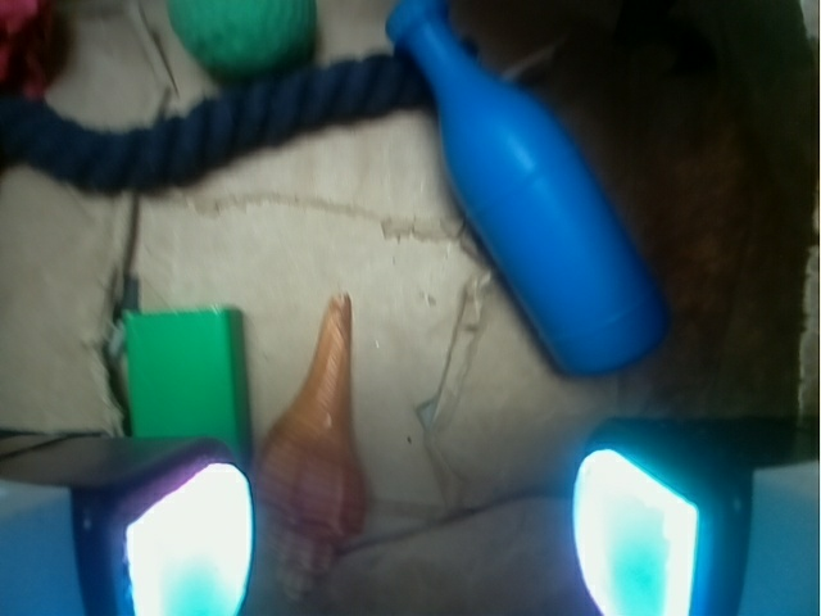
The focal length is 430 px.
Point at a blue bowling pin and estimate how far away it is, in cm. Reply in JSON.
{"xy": [539, 230], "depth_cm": 10.8}
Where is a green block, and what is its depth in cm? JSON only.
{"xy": [187, 371], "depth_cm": 12.1}
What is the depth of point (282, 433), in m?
0.122
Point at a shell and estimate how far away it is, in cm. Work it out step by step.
Location: (316, 435)
Opposite edges: (260, 451), (355, 443)
Span in the image = √((355 - 260)² + (451 - 443)²) = 95 px
True span ≈ 2.8 cm
Depth = focal length × true span / span in the image = 430 × 2.8 / 95 = 12.7 cm
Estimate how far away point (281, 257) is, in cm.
13.4
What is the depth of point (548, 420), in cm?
13.4
